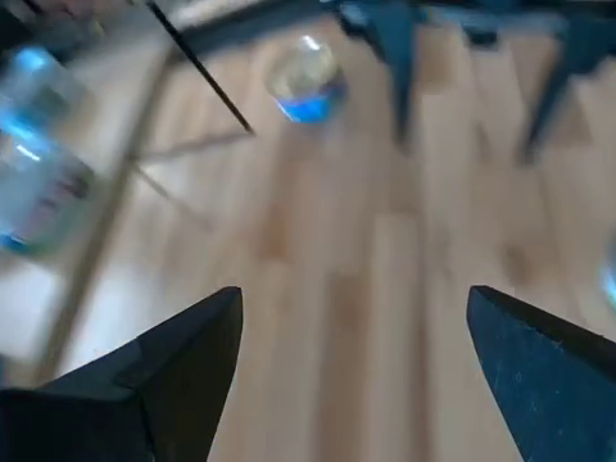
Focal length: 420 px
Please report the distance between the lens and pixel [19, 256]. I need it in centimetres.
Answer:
About 30.0cm.
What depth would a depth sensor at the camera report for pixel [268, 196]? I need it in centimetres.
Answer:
About 44.2cm.
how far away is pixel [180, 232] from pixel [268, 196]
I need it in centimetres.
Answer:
About 11.4cm.
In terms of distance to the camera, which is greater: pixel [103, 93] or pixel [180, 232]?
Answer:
Pixel [103, 93].
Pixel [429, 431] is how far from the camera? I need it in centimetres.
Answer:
About 26.8cm.
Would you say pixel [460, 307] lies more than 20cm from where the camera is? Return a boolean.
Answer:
True
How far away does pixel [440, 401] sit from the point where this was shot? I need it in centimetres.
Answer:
About 27.4cm.
